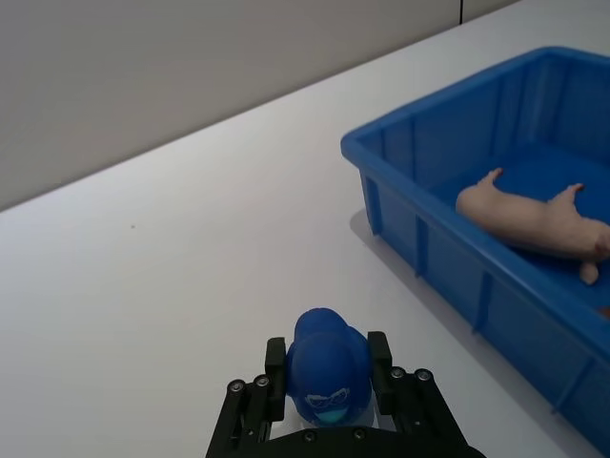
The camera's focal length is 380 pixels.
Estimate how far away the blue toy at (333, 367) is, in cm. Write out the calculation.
Physical size ≈ 3.5 cm
Edges: (287, 367), (372, 367)
Apparent size = 372 - 287 = 85 px
Depth = focal length * physical size / apparent size = 380 * 3.5 / 85 = 15.6 cm
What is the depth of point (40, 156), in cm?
39.0
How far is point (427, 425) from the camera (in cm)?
12.9
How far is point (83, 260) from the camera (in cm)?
29.9
